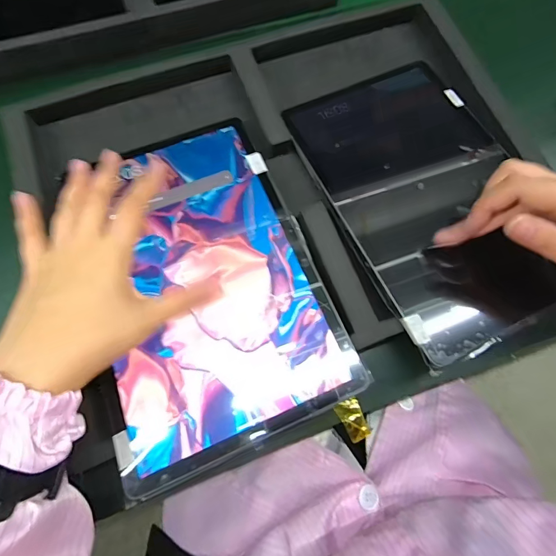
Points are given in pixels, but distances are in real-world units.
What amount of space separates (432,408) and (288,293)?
277 mm

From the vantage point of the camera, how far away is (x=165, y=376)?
0.270 metres

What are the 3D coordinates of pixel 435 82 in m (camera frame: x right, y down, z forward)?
(0.156, -0.194, 0.355)

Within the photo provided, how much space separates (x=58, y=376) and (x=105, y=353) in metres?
0.025

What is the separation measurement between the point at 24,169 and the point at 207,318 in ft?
0.651

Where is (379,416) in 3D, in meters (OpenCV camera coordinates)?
(0.112, 0.148, 0.442)

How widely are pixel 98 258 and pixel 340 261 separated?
0.171 m

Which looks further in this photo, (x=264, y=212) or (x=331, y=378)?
(x=264, y=212)

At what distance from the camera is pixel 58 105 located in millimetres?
328

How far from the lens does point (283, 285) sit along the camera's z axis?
290mm

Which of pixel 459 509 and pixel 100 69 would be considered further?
pixel 100 69

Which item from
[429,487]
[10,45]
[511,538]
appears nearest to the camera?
[511,538]

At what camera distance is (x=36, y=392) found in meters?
0.202

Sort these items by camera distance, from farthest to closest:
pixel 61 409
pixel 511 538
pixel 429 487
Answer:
pixel 429 487 > pixel 511 538 > pixel 61 409

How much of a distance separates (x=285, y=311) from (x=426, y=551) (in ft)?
0.553

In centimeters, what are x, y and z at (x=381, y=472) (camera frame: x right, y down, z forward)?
(9.7, 17.9, 38.4)

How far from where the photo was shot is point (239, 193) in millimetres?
313

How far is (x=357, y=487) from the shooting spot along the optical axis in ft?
1.207

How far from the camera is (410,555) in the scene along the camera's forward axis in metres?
0.255

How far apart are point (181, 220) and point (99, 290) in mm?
99

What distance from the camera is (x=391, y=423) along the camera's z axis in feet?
1.412

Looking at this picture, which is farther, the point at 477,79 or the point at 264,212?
the point at 477,79

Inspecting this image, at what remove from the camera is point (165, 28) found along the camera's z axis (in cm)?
35.2
